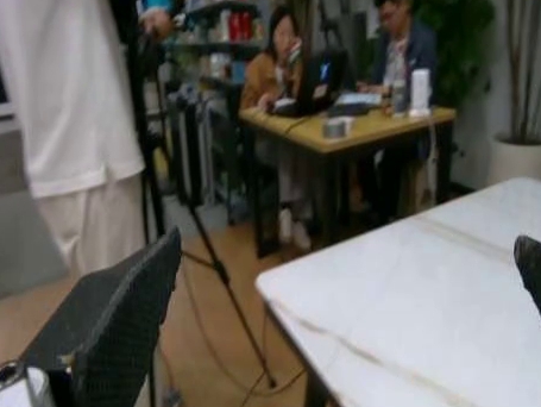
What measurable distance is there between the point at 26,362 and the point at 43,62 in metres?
1.03

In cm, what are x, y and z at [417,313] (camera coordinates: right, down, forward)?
(23.2, 12.9, 57.5)

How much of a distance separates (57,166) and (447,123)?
5.282 feet

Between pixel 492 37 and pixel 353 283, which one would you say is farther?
pixel 492 37

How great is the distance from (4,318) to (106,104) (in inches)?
68.86

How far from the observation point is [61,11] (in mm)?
944

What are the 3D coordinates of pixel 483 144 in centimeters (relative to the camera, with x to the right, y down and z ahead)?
(159.1, -33.2, 273.4)

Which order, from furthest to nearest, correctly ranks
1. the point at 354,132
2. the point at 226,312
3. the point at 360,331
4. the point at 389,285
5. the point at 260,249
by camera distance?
the point at 260,249
the point at 226,312
the point at 354,132
the point at 389,285
the point at 360,331

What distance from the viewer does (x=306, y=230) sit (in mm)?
2392

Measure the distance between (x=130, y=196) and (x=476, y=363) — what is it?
900mm

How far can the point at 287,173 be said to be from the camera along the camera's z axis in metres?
2.36

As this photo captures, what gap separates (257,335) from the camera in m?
1.88

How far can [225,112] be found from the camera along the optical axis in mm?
2889

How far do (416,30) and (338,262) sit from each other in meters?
1.93

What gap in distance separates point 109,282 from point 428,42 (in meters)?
2.48

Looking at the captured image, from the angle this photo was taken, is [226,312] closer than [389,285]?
No

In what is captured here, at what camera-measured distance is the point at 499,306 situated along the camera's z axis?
55.9cm

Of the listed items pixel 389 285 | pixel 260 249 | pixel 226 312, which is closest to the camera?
pixel 389 285

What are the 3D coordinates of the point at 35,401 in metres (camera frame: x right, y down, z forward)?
(-0.040, 0.026, 0.068)

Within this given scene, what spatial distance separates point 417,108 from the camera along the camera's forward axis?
67.83 inches

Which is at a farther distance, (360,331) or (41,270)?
(41,270)

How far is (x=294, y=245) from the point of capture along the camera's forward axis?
97.66 inches

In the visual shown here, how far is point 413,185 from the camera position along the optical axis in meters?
2.36
